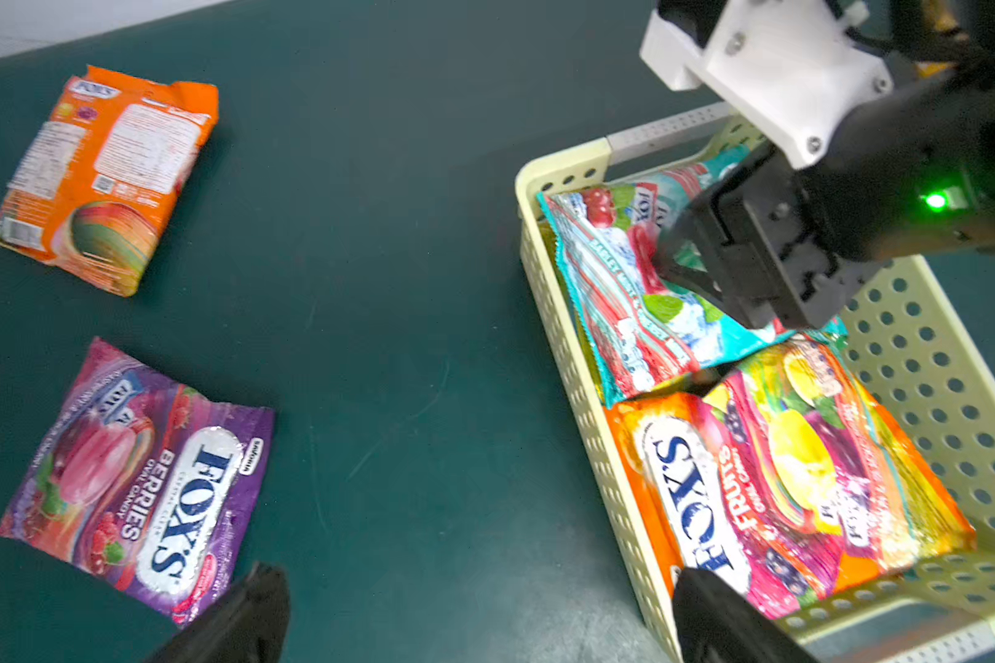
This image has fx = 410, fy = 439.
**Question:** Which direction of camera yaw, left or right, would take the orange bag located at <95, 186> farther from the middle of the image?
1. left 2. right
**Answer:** 2

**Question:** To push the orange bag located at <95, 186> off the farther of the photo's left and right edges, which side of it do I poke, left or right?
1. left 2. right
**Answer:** 1

